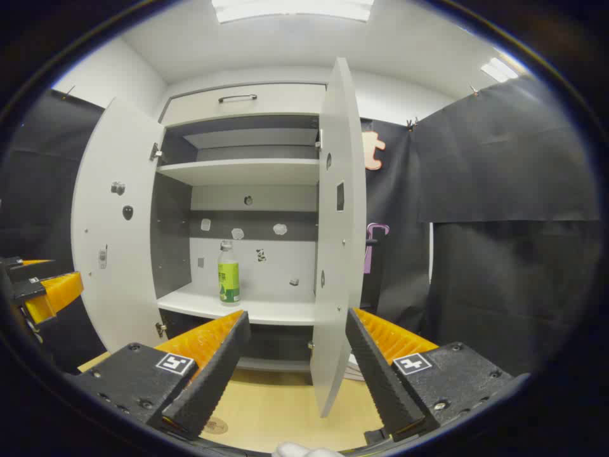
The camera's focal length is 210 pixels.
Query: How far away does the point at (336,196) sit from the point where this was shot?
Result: Depth: 0.31 m.
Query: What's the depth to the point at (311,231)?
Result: Depth: 0.75 m.
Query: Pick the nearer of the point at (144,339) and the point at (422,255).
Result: The point at (144,339) is nearer the lens.
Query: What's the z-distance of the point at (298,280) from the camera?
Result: I'd estimate 0.75 m.
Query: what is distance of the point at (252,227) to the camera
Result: Roughly 0.73 m.
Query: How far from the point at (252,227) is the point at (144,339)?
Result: Estimated: 0.58 m.
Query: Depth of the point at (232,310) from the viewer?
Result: Depth: 0.51 m.
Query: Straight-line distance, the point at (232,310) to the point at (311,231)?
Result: It's about 0.42 m.
